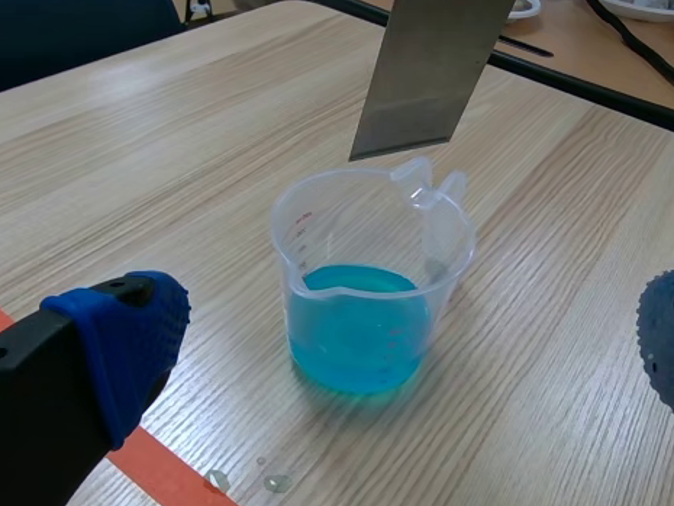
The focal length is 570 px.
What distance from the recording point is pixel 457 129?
1.666 ft

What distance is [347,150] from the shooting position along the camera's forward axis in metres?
0.469

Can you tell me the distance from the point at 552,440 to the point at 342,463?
0.353 feet

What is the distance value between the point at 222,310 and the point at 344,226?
0.086 m

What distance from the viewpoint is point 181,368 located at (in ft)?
0.977

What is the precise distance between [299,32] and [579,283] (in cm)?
43.5

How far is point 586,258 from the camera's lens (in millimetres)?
386

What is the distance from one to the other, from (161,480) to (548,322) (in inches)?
9.12

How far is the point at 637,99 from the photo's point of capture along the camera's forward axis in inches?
22.78

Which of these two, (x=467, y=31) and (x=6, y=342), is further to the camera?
(x=467, y=31)

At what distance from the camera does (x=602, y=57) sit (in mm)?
656

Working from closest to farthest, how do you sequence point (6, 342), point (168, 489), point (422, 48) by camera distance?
point (6, 342)
point (422, 48)
point (168, 489)

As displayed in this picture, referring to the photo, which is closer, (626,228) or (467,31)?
(467,31)

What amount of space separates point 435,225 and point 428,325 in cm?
5.3

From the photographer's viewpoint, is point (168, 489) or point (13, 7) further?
point (13, 7)

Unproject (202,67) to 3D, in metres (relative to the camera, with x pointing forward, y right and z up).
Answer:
(0.561, -0.129, 0.179)

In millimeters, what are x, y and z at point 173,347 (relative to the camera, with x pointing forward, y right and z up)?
(109, -31, -18)

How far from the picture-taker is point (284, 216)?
10.74 inches

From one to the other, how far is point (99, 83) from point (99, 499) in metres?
0.392

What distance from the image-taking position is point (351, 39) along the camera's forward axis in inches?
25.37

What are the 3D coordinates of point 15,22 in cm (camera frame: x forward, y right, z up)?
(53.8, -29.3, 21.0)

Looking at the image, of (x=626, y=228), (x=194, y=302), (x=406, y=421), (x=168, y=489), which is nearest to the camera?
(x=168, y=489)

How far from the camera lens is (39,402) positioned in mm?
82
